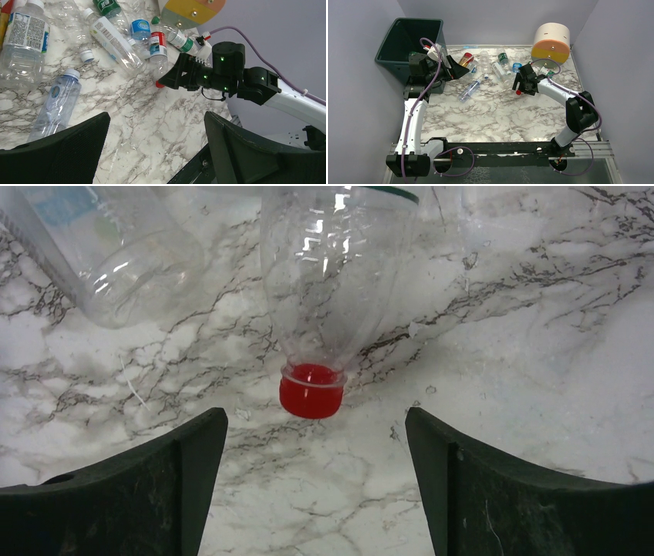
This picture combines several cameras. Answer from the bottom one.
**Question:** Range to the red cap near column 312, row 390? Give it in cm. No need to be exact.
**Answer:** 16 centimetres

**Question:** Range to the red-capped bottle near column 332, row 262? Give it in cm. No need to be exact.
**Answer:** 18 centimetres

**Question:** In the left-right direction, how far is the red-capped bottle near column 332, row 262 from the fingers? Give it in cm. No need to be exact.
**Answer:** right 1 centimetre

